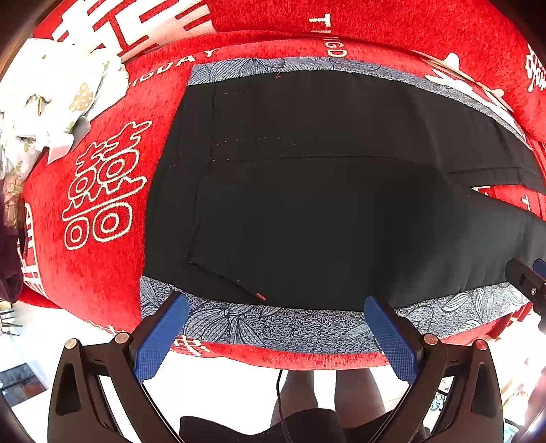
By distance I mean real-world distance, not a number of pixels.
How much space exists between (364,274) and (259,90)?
23.7cm

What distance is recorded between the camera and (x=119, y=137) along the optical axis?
0.22 m

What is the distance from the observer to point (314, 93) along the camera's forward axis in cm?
20.6

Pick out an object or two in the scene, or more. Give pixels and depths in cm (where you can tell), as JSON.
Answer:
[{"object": "grey-blue leaf-print cloth", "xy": [273, 327], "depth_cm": 17.0}, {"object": "white floral cloth", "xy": [51, 102]}, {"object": "red sofa cover", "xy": [102, 191], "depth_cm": 21.2}]

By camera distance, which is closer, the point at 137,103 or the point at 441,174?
the point at 441,174

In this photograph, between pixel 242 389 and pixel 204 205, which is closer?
pixel 204 205

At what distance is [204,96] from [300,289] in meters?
0.26

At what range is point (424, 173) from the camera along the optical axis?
0.18 meters

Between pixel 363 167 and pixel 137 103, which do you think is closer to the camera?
pixel 363 167

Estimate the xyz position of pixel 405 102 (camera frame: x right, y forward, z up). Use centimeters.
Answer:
(16.8, 19.3, 16.7)

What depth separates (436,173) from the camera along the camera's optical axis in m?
0.18

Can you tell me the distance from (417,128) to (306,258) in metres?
0.20

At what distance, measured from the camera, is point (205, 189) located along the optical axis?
0.20 m

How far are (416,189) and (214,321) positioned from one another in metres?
0.23

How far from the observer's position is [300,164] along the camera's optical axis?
19.2 cm

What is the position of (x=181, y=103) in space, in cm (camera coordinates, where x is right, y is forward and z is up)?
(-12.7, 22.8, 17.5)

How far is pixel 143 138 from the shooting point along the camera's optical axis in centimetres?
22.3

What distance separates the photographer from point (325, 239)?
17.7cm
